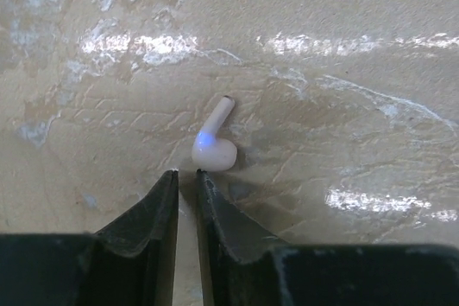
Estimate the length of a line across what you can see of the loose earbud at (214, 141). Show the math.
True span ≈ 2.7 cm
Endpoints: (214, 109), (214, 171)
Span in pixels = 171 − 109 = 62 px
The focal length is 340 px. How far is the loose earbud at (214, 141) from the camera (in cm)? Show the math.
Distance = focal length × true span / span in pixels = 340 × 2.7 / 62 = 14.8 cm
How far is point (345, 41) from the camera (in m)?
0.129
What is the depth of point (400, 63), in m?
0.124
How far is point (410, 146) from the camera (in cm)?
12.6
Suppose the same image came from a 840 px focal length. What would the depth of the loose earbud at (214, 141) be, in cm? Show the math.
Distance = focal length × true span / span in pixels = 840 × 2.7 / 62 = 36.6 cm
